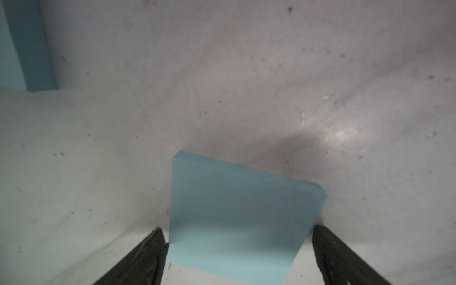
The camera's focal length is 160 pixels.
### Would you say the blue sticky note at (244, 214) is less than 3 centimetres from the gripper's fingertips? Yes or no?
Yes.

